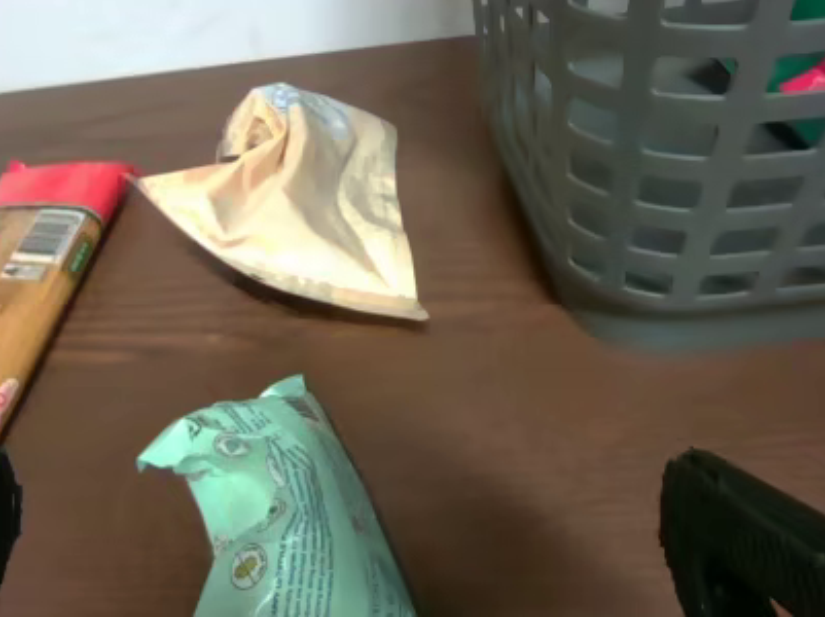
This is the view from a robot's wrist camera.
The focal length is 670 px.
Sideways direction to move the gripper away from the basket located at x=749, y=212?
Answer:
left
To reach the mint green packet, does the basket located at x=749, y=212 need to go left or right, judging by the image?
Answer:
left
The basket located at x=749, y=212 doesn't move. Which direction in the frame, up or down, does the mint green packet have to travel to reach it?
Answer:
up
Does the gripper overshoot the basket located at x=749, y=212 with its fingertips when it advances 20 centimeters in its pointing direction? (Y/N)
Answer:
Y
